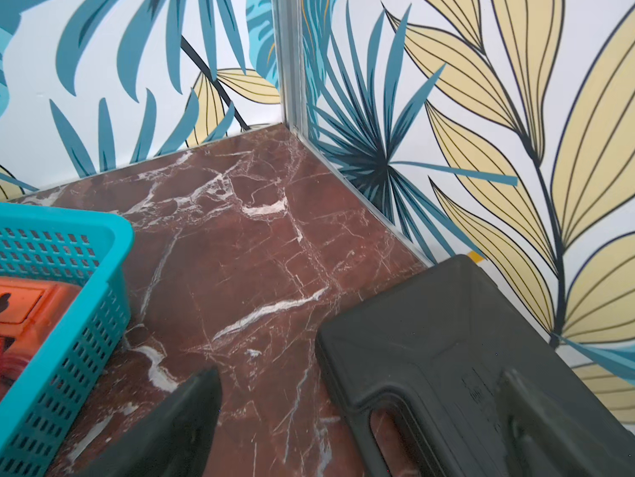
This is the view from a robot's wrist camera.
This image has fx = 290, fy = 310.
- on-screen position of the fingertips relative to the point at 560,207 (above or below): below
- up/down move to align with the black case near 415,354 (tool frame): down: 11.3 cm
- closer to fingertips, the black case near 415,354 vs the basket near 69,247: black case
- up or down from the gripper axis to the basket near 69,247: down
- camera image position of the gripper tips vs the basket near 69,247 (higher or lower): lower
